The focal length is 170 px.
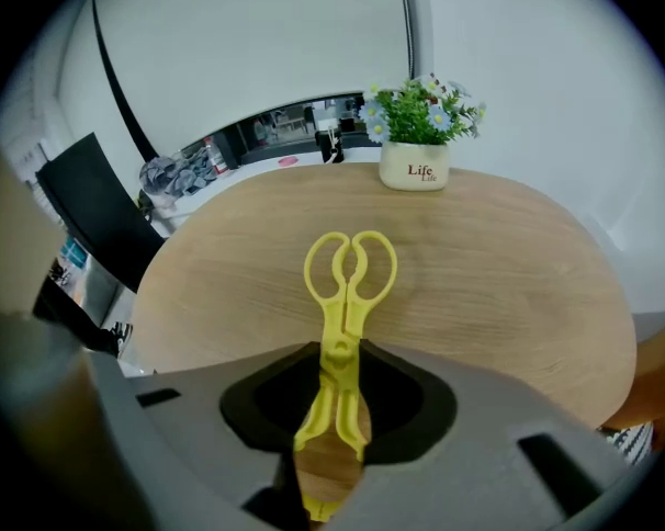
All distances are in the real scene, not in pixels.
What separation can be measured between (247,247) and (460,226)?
11.80 inches

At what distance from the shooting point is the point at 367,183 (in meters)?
0.286

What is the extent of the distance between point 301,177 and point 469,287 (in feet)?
1.237

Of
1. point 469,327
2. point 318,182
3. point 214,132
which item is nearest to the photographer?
point 469,327

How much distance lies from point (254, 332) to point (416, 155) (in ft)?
1.021

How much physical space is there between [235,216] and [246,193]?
0.325 feet

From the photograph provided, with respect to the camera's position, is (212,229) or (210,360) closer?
(210,360)

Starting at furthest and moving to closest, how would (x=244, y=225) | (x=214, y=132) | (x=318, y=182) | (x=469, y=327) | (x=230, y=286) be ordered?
(x=214, y=132)
(x=318, y=182)
(x=244, y=225)
(x=230, y=286)
(x=469, y=327)

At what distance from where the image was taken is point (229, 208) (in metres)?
0.318

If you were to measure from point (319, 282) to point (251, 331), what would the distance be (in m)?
0.083

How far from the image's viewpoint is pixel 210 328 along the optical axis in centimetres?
15.2

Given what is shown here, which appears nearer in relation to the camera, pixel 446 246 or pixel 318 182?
pixel 446 246

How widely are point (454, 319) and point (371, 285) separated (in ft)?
0.271

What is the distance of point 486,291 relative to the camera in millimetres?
128

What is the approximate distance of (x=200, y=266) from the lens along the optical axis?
21.9 cm

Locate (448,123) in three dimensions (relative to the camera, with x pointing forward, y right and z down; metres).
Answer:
(0.137, 0.141, -0.176)

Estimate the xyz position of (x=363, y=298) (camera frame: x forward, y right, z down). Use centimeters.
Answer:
(14.9, 2.9, 3.1)

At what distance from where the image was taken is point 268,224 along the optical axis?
0.251 m

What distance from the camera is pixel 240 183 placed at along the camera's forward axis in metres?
0.409

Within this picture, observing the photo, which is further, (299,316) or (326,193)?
(326,193)

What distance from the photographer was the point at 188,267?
0.224 metres

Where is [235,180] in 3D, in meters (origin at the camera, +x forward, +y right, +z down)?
(0.677, -0.467, -0.403)

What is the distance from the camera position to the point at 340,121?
795 mm
